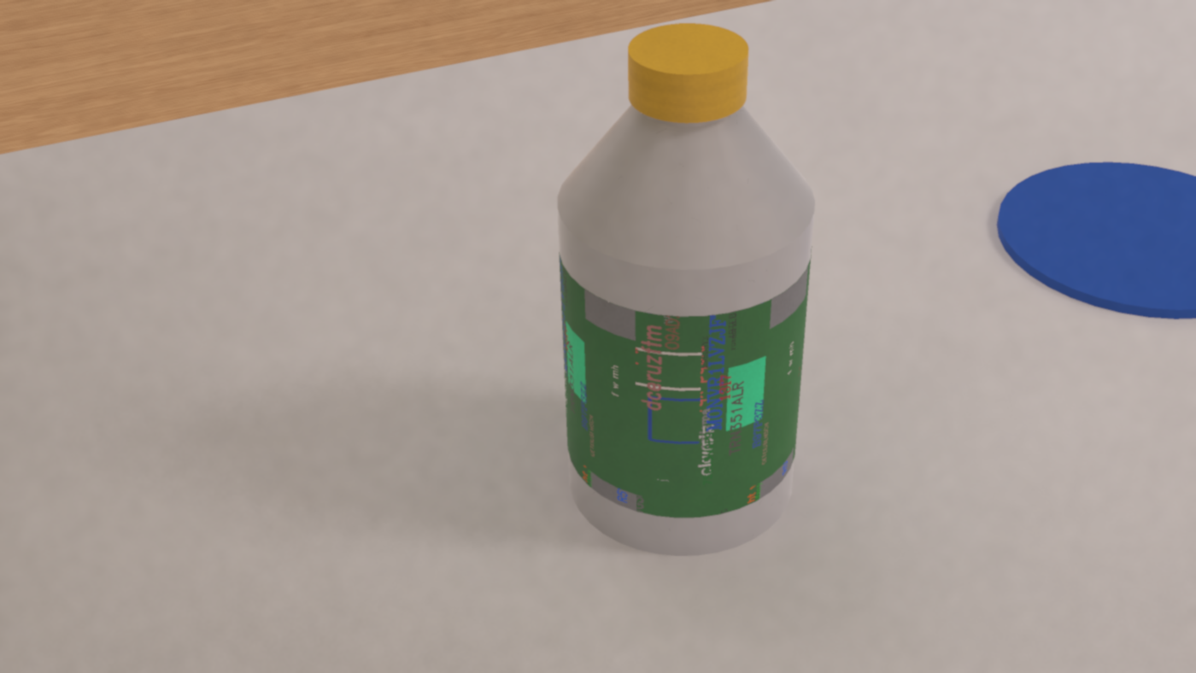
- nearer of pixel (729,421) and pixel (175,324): pixel (729,421)
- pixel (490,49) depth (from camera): 84 in
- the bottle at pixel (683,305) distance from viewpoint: 14 in
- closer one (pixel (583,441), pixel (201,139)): pixel (583,441)
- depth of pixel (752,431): 15 in
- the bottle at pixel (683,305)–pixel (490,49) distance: 72 in
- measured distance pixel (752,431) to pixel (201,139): 13 in
